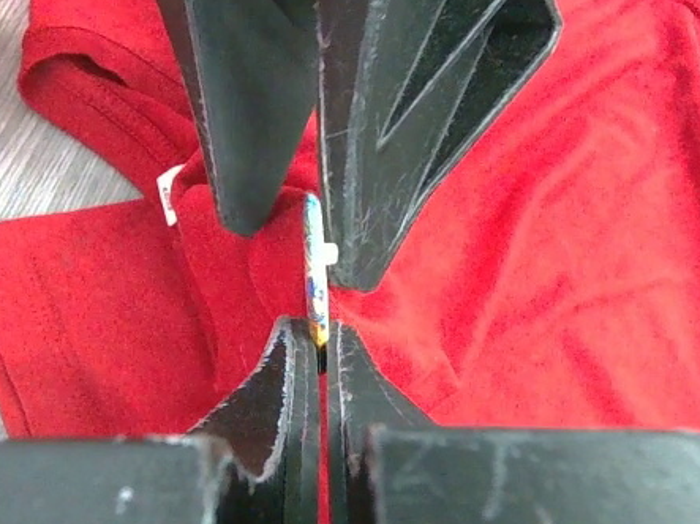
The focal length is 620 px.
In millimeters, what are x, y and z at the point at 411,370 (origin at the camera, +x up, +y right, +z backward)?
(-48, 27, -275)

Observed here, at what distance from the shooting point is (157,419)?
24.8cm

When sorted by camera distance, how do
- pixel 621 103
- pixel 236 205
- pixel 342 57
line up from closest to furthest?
pixel 342 57 → pixel 236 205 → pixel 621 103

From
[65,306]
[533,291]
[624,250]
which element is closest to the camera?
[65,306]

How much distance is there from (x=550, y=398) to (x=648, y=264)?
0.103m

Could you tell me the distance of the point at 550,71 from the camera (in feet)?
1.194

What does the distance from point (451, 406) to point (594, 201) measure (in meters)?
0.148

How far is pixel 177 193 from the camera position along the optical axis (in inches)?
10.38

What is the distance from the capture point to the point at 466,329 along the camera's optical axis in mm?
298

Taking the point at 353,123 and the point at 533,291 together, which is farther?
the point at 533,291

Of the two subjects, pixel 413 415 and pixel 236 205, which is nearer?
pixel 413 415

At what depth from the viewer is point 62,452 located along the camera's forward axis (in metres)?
0.034

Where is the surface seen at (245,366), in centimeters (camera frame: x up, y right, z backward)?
(-4.3, -4.3, -25.5)

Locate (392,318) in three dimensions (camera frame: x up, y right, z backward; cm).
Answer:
(-2.6, 1.9, -28.6)

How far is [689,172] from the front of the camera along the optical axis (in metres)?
0.372

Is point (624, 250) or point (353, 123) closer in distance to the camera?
point (353, 123)

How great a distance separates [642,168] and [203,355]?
274mm

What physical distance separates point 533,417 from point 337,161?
215 mm

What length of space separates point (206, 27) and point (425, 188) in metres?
0.066

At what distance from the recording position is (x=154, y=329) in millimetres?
257

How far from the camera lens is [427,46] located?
5.37 inches

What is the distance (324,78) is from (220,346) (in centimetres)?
15.8

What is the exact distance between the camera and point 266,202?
7.13 inches
